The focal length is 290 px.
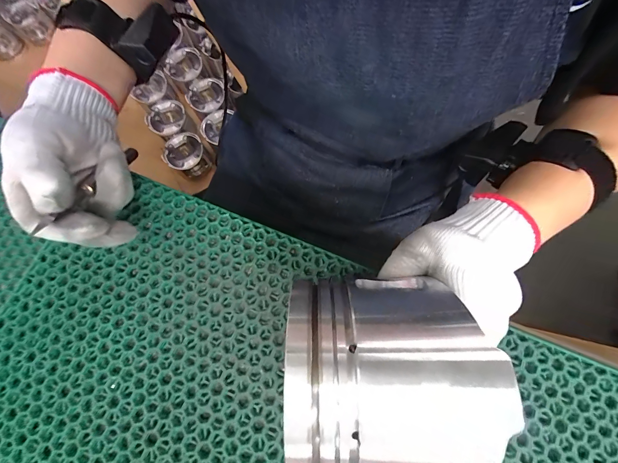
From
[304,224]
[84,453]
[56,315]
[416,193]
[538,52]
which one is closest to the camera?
[538,52]

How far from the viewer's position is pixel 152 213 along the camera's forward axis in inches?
10.56

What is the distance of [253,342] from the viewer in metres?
0.239

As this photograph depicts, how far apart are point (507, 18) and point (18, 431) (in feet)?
1.418

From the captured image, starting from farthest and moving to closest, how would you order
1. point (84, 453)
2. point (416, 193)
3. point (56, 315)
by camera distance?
1. point (416, 193)
2. point (56, 315)
3. point (84, 453)

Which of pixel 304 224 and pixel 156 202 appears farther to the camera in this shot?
pixel 304 224

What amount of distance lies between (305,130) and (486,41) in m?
0.160

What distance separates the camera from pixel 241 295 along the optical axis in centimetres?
24.9

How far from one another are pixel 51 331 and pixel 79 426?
80 mm

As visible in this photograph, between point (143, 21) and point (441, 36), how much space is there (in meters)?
0.265

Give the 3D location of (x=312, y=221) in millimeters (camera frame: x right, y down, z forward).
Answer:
(5, -15, 415)

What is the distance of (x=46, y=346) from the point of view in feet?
0.789

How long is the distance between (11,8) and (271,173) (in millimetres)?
1295

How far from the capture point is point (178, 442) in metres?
0.221

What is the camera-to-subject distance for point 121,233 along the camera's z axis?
215 millimetres

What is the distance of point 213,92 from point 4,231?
73.9cm

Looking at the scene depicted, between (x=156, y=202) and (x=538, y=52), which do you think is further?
(x=156, y=202)

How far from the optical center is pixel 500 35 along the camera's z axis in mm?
157

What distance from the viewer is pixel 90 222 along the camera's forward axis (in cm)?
19.2

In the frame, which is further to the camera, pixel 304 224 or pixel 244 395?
pixel 304 224

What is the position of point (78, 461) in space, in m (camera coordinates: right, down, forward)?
(-0.176, 0.175, 0.219)

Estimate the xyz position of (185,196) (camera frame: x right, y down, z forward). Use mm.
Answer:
(-116, -33, 271)

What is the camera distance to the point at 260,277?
9.94 inches
